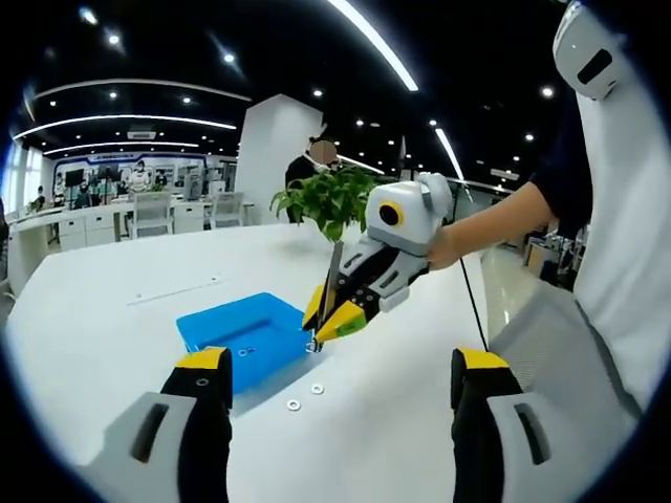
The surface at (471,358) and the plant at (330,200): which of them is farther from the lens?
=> The plant at (330,200)
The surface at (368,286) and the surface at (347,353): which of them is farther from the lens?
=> The surface at (347,353)
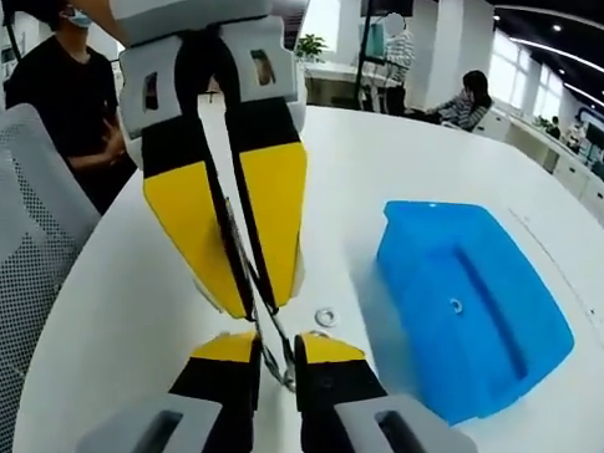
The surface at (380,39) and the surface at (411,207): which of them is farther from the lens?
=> The surface at (380,39)
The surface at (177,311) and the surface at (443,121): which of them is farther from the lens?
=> The surface at (443,121)
